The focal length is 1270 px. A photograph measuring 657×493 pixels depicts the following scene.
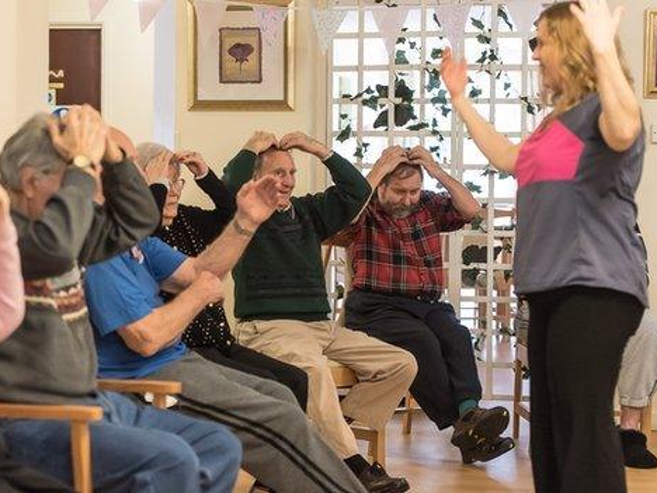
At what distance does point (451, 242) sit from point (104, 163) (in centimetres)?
310

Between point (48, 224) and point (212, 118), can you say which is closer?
point (48, 224)

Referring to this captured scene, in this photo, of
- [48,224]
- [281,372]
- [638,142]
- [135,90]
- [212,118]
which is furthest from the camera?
[135,90]

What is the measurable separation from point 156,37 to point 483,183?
5.18 feet

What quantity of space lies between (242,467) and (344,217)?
5.43 ft

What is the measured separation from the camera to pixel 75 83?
8637mm

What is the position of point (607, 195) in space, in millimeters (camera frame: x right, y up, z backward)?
(619, 112, -2834)

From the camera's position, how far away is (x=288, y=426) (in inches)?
125

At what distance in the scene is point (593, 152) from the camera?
111 inches

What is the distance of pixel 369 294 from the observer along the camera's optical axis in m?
4.83

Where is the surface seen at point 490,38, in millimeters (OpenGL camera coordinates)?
(709, 908, -5564)

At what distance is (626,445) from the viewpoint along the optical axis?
4793 millimetres

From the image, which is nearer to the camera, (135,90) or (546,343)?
(546,343)

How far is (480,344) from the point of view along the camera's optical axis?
18.9ft

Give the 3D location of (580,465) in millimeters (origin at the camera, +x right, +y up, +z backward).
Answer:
(558, -485, -2822)

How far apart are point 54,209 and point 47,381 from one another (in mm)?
331

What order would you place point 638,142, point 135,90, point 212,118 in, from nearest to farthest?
point 638,142, point 212,118, point 135,90

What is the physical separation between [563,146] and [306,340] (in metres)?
1.64

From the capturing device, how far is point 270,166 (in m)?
4.55

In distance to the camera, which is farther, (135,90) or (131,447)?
(135,90)

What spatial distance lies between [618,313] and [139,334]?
1.11 metres

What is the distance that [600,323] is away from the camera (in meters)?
2.79

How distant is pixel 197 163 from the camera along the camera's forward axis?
4380 mm
